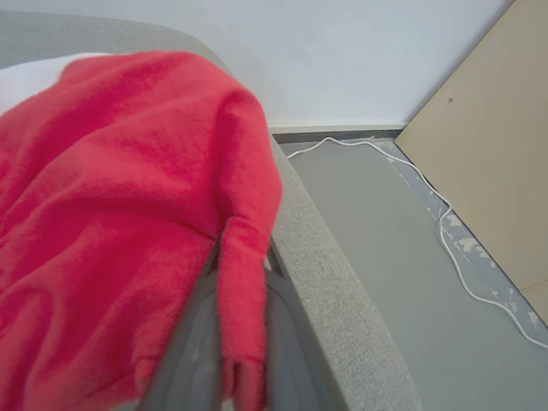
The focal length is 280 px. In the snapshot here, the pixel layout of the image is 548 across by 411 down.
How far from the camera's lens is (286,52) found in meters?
0.58

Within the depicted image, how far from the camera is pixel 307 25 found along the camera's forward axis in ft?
1.78

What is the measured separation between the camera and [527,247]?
2.274 ft

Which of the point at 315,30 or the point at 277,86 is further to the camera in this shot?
the point at 277,86

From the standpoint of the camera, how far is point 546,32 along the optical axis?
0.59 meters

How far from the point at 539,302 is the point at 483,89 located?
21.25 inches

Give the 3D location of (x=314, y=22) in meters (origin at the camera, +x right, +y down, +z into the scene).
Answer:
(0.078, -0.356, 0.543)

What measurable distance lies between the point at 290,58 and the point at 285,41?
0.04m

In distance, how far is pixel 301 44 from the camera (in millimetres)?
575

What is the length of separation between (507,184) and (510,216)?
0.260 feet

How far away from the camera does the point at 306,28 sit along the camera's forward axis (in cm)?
54.9

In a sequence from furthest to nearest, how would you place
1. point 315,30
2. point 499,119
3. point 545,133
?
point 499,119 → point 545,133 → point 315,30

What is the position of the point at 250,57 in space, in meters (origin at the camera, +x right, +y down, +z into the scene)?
(-0.050, -0.312, 0.585)

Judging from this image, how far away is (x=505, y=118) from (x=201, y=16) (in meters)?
0.72

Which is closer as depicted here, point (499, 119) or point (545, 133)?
point (545, 133)

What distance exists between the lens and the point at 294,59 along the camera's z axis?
1.975ft

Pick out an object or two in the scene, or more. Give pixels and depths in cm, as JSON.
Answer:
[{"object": "leaning beige board", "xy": [528, 142], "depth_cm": 64.8}]

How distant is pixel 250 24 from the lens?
1.664 ft
